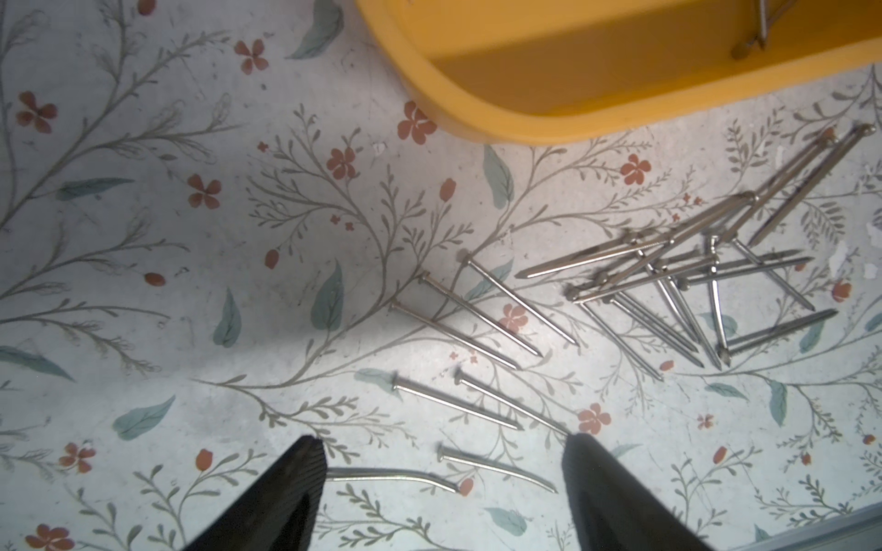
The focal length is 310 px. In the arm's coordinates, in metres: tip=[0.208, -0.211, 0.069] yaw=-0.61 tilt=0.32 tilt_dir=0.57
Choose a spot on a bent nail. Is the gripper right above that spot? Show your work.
Bent nail: pixel (391, 474)
Going straight down, the gripper lands at: (425, 363)
Error right in the image ~ -0.020 m
Error up in the image ~ -0.058 m
Image right, in the arm's axes = (cos(yaw), sin(yaw)) = (cos(-0.61), sin(-0.61)) = (0.820, -0.573)
Image up, in the arm's axes = (-sin(yaw), cos(yaw)) = (0.573, 0.820)
Move = error right * image right + error up * image up = -0.020 * (0.820, -0.573) + (-0.058) * (0.573, 0.820) = (-0.050, -0.036) m
Goal = tip + move = (0.208, -0.211) + (-0.050, -0.036) = (0.158, -0.247) m
Distance to move = sqrt((-0.050)**2 + (-0.036)**2) = 0.062 m
Lined up (within 0.02 m)? 0.062 >= 0.02, so no
